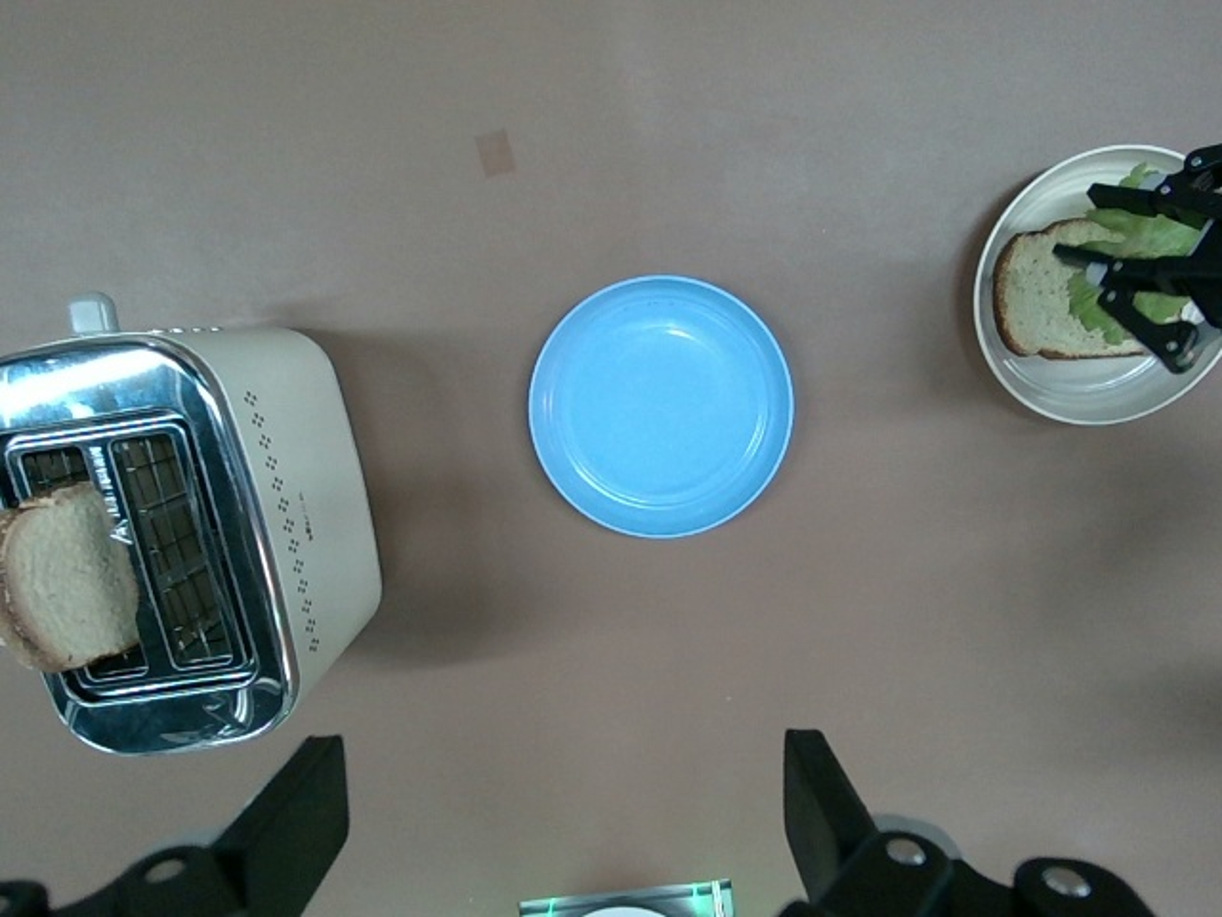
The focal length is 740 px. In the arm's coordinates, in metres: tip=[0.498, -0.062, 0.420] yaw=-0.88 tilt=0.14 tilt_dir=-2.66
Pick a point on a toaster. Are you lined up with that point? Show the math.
Toaster: pixel (210, 434)
Where the gripper would land: (618, 425)
Offset right in the picture ≈ -0.220 m
Offset up in the picture ≈ 0.029 m
Picture right, in the arm's axes = (cos(yaw), sin(yaw)) = (cos(-0.88), sin(-0.88)) = (0.637, -0.771)
Picture up, in the arm's axes = (-sin(yaw), cos(yaw)) = (0.771, 0.637)
Move = offset right × picture right + offset up × picture up = -0.220 × (0.637, -0.771) + 0.029 × (0.771, 0.637) = (-0.118, 0.188) m
Goal = tip + move = (0.498, -0.062) + (-0.118, 0.188) = (0.380, 0.126) m
Length of the move = √((-0.118)² + 0.188²) = 0.222 m
Lined up (within 0.02 m)? 0.222 ≥ 0.02, so no
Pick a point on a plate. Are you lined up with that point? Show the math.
Plate: pixel (659, 383)
Where the gripper would land: (618, 425)
Offset right in the picture ≈ 0.032 m
Offset up in the picture ≈ 0.033 m
Picture right, in the arm's axes = (cos(yaw), sin(yaw)) = (cos(-0.88), sin(-0.88)) = (0.637, -0.771)
Picture up, in the arm's axes = (-sin(yaw), cos(yaw)) = (0.771, 0.637)
Move = offset right × picture right + offset up × picture up = 0.032 × (0.637, -0.771) + 0.033 × (0.771, 0.637) = (0.046, -0.004) m
Goal = tip + move = (0.498, -0.062) + (0.046, -0.004) = (0.544, -0.066) m
Length of the move = √(0.046² + (-0.004)²) = 0.046 m
Lined up (within 0.02 m)? 0.046 ≥ 0.02, so no
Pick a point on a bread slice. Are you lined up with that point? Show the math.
Bread slice: pixel (69, 591)
Where the gripper would land: (618, 425)
Offset right in the picture ≈ -0.302 m
Offset up in the picture ≈ -0.054 m
Picture right, in the arm's axes = (cos(yaw), sin(yaw)) = (cos(-0.88), sin(-0.88)) = (0.637, -0.771)
Picture up, in the arm's axes = (-sin(yaw), cos(yaw)) = (0.771, 0.637)
Move = offset right × picture right + offset up × picture up = -0.302 × (0.637, -0.771) + (-0.054) × (0.771, 0.637) = (-0.234, 0.198) m
Goal = tip + move = (0.498, -0.062) + (-0.234, 0.198) = (0.264, 0.136) m
Length of the move = √((-0.234)² + 0.198²) = 0.307 m
Lined up (within 0.02 m)? 0.307 ≥ 0.02, so no
